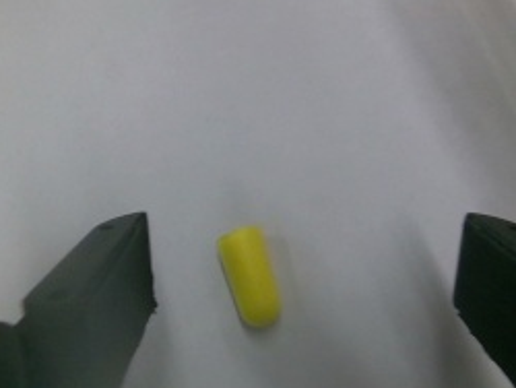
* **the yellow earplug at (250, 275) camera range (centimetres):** 11.6
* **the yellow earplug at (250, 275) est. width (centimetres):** 1.2
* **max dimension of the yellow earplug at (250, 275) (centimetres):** 2.6
